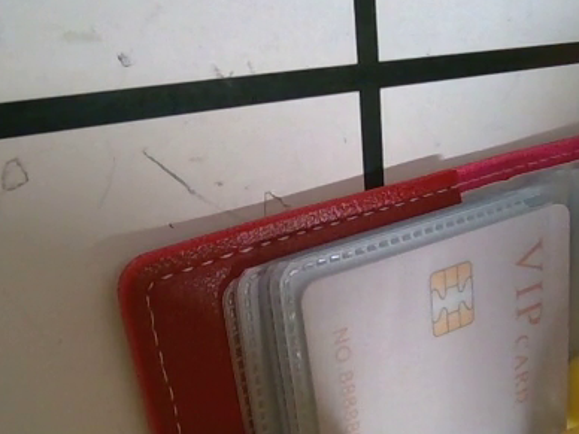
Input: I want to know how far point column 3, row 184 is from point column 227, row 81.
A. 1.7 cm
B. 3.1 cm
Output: B
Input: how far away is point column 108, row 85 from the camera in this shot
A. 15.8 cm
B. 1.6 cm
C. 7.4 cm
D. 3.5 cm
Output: C
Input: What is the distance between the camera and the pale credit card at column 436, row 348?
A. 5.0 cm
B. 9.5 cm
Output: B
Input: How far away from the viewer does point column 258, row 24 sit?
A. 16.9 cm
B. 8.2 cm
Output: B
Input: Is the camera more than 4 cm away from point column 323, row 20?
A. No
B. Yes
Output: B
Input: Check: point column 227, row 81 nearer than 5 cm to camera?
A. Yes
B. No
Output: B
